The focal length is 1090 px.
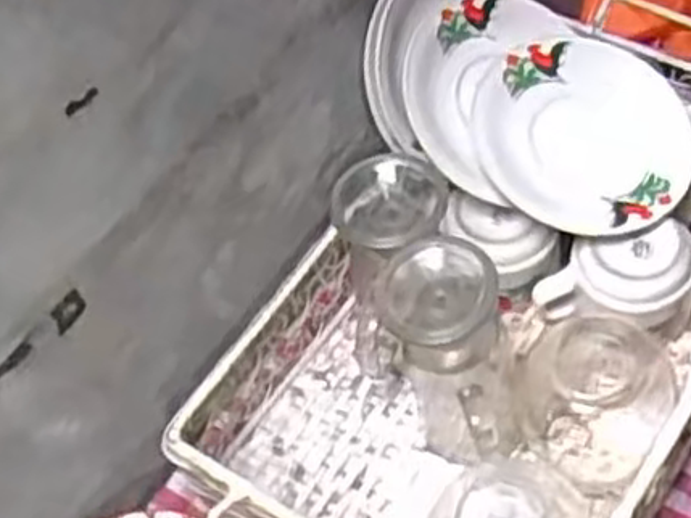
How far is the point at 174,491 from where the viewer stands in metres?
0.709

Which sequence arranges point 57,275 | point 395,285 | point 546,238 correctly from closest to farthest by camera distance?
1. point 57,275
2. point 395,285
3. point 546,238

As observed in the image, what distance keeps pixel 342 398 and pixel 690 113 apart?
0.301 meters

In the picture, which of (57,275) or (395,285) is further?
(395,285)

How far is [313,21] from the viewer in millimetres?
639

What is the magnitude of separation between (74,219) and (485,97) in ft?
0.933

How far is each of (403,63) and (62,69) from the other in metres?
0.255

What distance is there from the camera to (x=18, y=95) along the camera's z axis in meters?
0.479

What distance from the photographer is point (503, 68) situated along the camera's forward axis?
2.323 feet

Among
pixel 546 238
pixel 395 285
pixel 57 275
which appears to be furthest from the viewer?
pixel 546 238

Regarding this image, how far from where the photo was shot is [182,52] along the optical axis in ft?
1.832

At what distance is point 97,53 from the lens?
505 millimetres

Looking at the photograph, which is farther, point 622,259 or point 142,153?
point 622,259

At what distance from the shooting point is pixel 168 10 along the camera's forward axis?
535 millimetres

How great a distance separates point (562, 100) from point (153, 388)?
317 mm

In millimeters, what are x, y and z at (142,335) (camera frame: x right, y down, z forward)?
(-113, 42, 635)

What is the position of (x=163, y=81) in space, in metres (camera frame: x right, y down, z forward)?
(-0.090, -0.090, 0.553)

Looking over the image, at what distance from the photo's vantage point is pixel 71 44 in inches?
19.26

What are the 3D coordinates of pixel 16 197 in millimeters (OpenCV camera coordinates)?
(-147, -29, 509)

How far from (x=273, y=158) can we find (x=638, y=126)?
244mm

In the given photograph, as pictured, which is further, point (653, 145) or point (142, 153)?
point (653, 145)

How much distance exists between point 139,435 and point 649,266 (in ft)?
1.066

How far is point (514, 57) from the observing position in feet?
2.323
